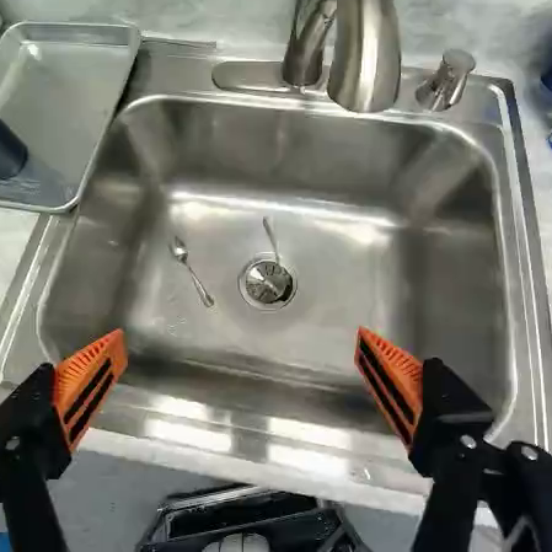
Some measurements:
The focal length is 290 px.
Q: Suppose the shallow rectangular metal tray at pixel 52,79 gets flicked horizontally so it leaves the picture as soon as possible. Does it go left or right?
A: left
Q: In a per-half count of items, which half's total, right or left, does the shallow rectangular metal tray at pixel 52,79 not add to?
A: right
